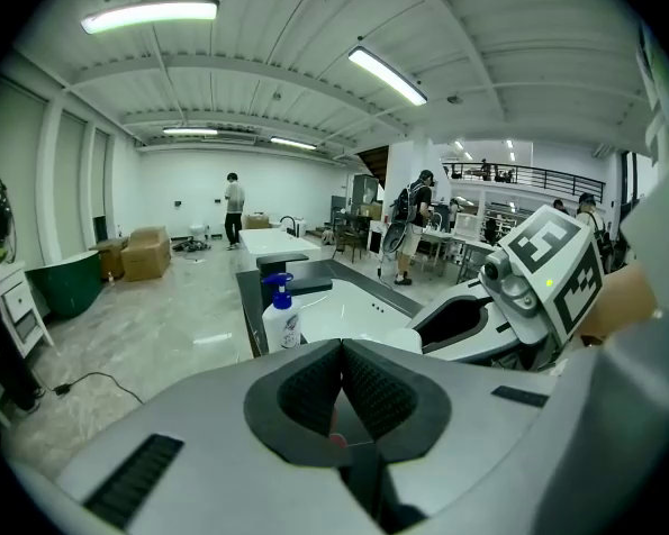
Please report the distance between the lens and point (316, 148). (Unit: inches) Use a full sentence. The estimated depth of point (316, 148) from the camera is 178.1 in.
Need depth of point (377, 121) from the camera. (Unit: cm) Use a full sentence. The depth of point (377, 121) is 257.3 cm.
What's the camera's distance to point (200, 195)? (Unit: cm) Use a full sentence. Point (200, 195) is at a depth of 365.9 cm.
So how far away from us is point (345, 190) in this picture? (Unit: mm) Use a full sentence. Point (345, 190) appears at a camera distance of 5213 mm.
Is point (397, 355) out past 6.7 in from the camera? no
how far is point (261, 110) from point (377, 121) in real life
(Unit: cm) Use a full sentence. The actual distance between point (377, 121) and point (261, 110) is close to 236.3 cm.
